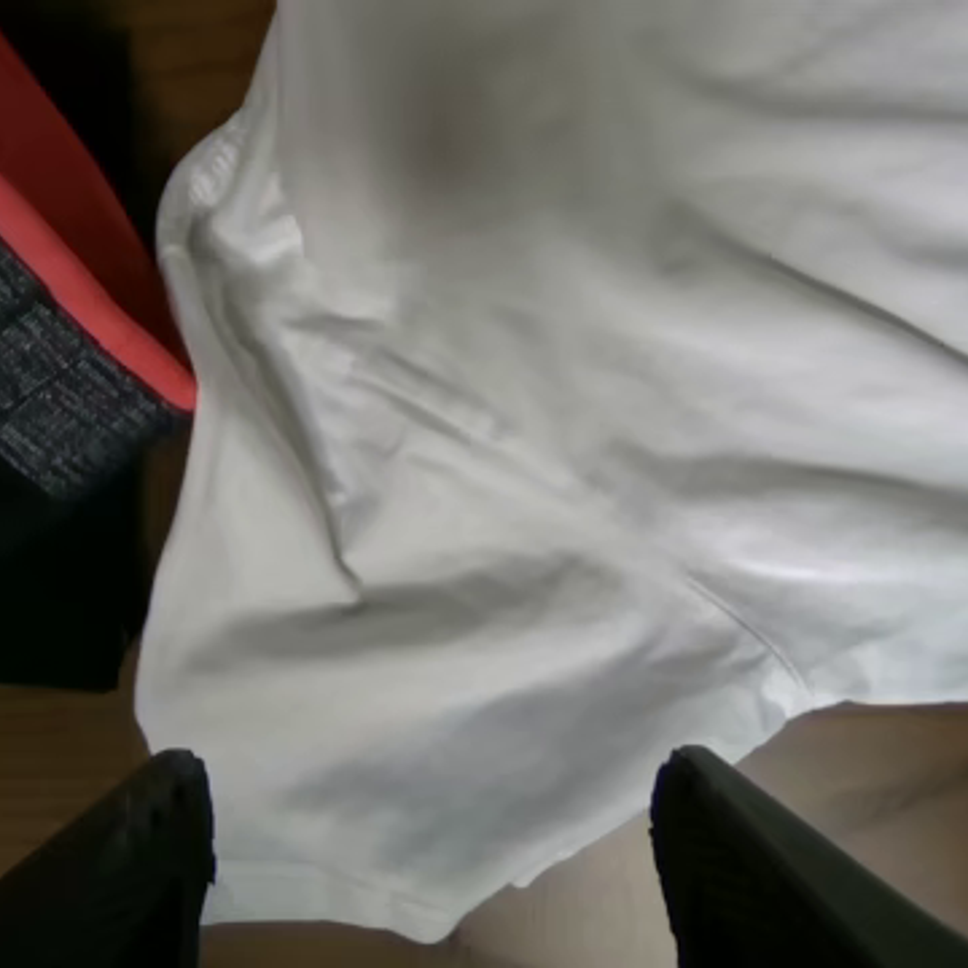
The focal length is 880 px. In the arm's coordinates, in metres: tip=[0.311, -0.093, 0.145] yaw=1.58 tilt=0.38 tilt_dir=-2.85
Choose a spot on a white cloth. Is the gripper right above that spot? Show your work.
White cloth: at (735, 313)
Going straight down, the gripper lands at: (492, 559)
Error right in the image ≈ 0.064 m
Error up in the image ≈ 0.068 m
Image right, in the arm's axes = (cos(yaw), sin(yaw)) = (cos(1.58), sin(1.58)) = (-0.009, 1.000)
Image up, in the arm's axes = (-sin(yaw), cos(yaw)) = (-1.000, -0.009)
Move = error right × image right + error up × image up = 0.064 × (-0.009, 1.000) + 0.068 × (-1.000, -0.009) = (-0.069, 0.063) m
Goal = tip + move = (0.311, -0.093) + (-0.069, 0.063) = (0.242, -0.030) m
Distance to move = √((-0.069)² + 0.063²) = 0.093 m
Lined up (within 0.02 m)? 0.093 ≥ 0.02, so no
